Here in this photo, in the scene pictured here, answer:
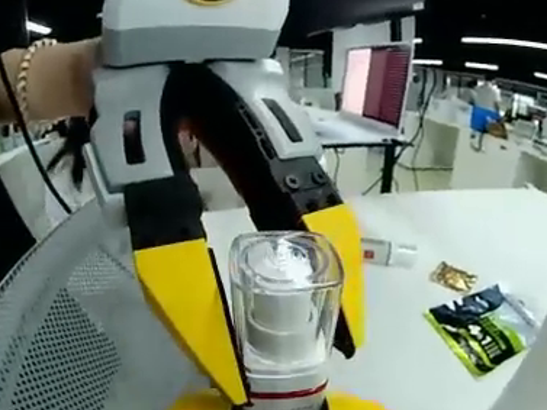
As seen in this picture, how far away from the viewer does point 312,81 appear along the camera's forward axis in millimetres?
4855

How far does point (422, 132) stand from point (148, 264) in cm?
397.9

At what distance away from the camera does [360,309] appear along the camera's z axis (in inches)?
3.90

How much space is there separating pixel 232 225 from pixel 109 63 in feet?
1.519

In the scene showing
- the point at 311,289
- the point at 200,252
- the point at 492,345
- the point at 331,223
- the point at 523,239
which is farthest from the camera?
the point at 523,239

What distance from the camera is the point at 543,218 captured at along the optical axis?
0.608m

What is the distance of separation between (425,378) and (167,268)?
27.5cm

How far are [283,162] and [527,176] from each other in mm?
2838

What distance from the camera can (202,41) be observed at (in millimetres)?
116

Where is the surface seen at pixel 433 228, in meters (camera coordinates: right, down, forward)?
(0.309, 0.037, 0.539)

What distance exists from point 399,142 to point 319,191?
66.2 centimetres

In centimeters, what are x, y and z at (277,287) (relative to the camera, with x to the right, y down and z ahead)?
(0.1, 1.8, 6.7)

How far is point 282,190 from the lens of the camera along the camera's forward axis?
0.380ft

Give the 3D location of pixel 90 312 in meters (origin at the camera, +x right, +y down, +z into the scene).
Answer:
(-0.147, 0.079, 0.202)

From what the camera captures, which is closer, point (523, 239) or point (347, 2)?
point (523, 239)

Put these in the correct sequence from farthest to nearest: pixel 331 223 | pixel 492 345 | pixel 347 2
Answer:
pixel 347 2, pixel 492 345, pixel 331 223

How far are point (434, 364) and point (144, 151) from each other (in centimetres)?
31.2

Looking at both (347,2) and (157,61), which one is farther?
(347,2)

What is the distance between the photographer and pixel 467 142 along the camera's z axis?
2.546 m

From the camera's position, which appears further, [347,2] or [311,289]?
[347,2]

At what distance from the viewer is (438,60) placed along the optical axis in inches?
174.46

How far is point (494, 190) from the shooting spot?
2.595ft

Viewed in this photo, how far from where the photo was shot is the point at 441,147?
11.061 feet
